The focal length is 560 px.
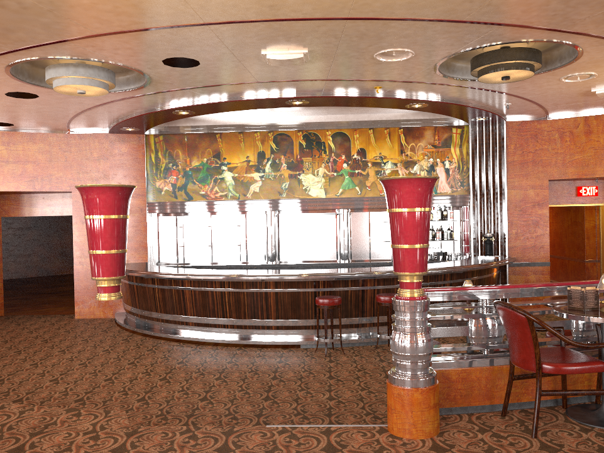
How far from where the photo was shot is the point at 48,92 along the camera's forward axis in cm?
765

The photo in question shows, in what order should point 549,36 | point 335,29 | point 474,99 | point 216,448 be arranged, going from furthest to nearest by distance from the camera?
point 474,99
point 549,36
point 335,29
point 216,448

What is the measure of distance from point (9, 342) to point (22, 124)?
3855 mm

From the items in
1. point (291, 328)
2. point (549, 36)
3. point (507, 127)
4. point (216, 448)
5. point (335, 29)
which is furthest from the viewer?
point (507, 127)

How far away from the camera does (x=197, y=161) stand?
1091cm

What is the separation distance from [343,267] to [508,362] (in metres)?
6.65

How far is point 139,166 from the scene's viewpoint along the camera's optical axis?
10.9 m

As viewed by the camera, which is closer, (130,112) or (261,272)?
(261,272)

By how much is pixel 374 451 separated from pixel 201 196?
8.24 metres

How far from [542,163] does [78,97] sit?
26.2 feet

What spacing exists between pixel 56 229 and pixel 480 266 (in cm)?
1776

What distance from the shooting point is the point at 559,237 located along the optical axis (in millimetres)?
14164

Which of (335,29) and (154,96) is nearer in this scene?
(335,29)

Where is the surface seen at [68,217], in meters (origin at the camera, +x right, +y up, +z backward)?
(-9.12, 0.37, -21.81)

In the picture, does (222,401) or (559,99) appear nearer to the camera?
(222,401)

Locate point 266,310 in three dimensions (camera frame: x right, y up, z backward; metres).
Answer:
(-0.51, -1.20, -7.96)

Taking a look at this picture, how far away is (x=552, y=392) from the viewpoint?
3.43 metres

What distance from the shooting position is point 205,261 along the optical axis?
1113 centimetres

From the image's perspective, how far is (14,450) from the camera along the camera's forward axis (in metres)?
3.40

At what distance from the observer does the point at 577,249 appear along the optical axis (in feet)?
42.9

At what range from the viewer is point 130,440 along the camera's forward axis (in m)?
3.52

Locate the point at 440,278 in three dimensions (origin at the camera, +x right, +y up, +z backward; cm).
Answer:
(209, -79, -840)

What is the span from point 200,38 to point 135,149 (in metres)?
5.76
